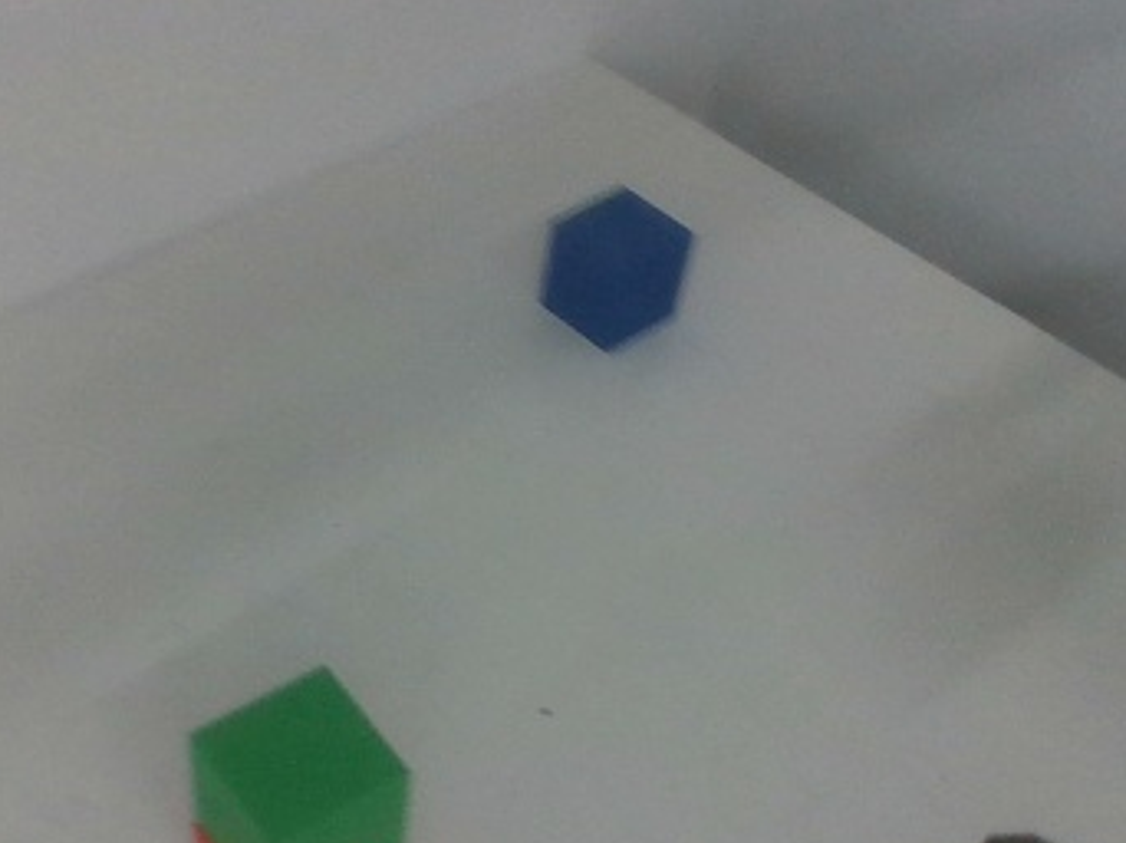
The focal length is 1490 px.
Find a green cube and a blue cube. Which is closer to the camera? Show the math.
Green cube: at (304, 778), depth ~ 44.1 cm
Blue cube: at (620, 242), depth ~ 71.2 cm
Comparison: 44.1 < 71.2
Closer to the camera: green cube
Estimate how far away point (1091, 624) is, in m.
0.651
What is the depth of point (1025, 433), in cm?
72.8
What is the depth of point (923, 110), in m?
0.930
